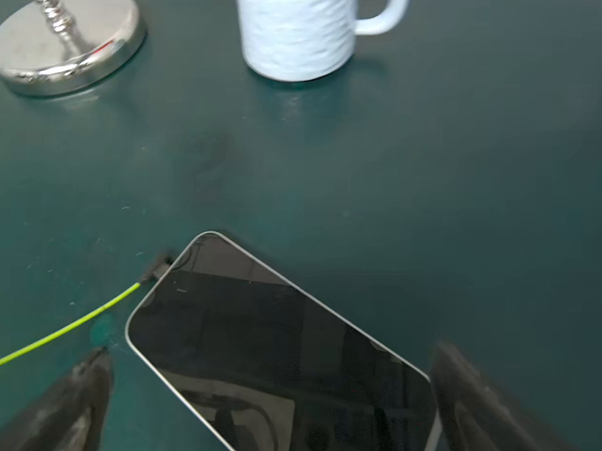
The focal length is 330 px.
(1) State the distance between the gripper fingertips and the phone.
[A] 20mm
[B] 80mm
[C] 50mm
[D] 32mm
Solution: [B]
